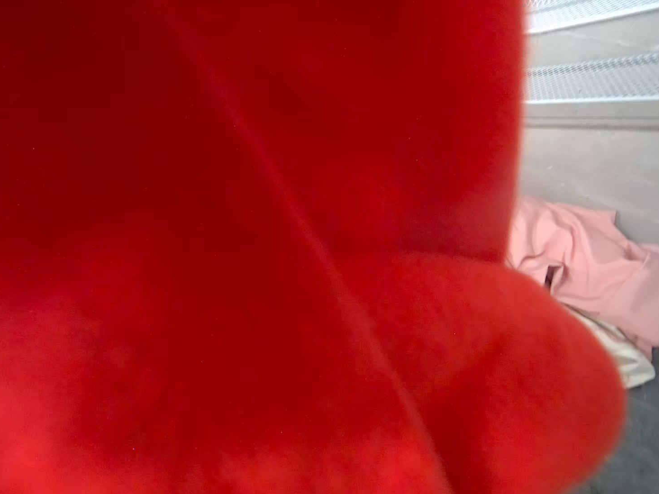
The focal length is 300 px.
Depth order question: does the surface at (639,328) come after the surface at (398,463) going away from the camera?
Yes.
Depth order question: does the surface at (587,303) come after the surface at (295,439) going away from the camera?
Yes.
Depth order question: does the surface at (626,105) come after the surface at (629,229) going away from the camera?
No.
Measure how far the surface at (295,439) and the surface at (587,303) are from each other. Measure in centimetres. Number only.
49.4
